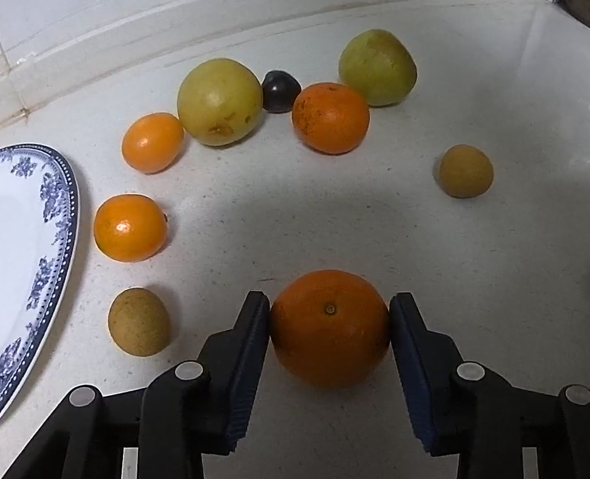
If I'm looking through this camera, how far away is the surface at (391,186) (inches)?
Approx. 7.2 in
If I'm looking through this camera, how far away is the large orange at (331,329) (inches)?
Approx. 4.1 in
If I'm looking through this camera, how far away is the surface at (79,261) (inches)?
Approx. 6.6 in
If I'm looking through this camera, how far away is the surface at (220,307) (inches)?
Approx. 5.9 in
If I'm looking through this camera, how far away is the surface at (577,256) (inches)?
Approx. 5.8 in
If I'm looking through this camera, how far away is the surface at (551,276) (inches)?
Approx. 5.7 in
